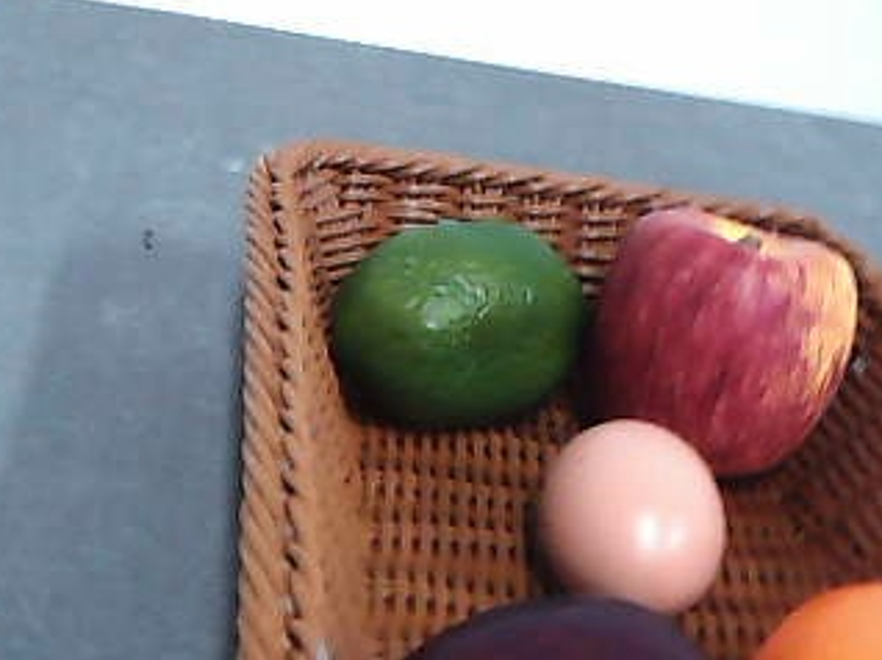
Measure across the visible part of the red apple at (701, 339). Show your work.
Real size ≈ 6.8 cm
Endpoints: (598, 312), (842, 377)
Size in pixels = √((842 - 598)² + (377 - 312)²) = 253 px
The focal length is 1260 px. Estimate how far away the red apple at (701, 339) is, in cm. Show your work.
Distance from the camera = focal length · real size / size in pixels = 1260 · 6.8 / 253 = 33.9 cm
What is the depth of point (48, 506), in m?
0.328
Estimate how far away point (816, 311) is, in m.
0.337
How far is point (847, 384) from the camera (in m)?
0.372
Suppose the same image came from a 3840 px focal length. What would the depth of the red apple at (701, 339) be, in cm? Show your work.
Distance from the camera = focal length · real size / size in pixels = 3840 · 6.8 / 253 = 103.2 cm
